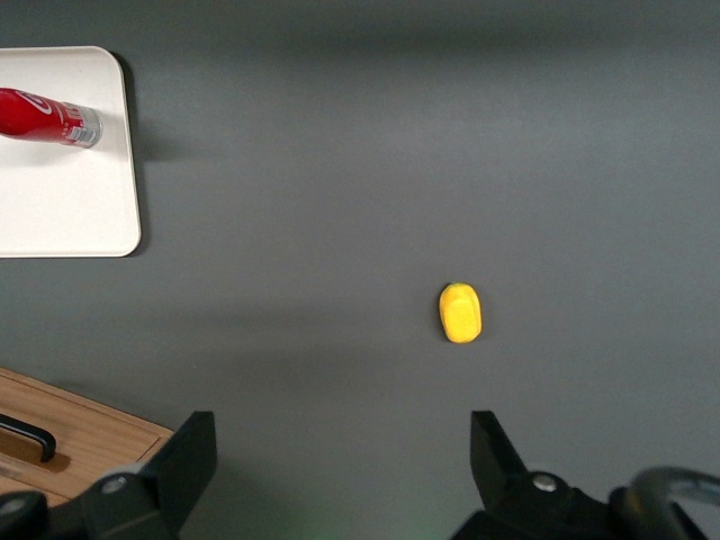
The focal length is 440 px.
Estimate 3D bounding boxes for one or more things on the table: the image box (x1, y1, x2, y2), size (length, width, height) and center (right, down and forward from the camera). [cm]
yellow oval object: [439, 282, 482, 343]; [7.5, 5.0, 4.4]; [12.8, 5.2, 56.7] cm

